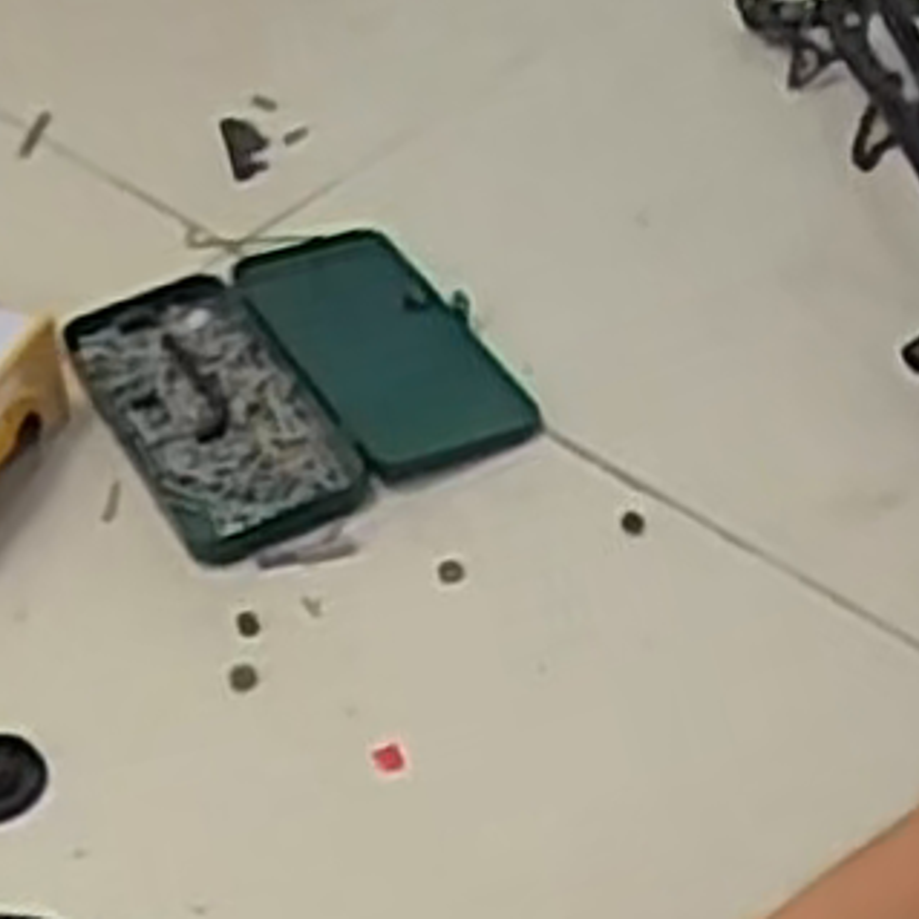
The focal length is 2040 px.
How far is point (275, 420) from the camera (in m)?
1.318
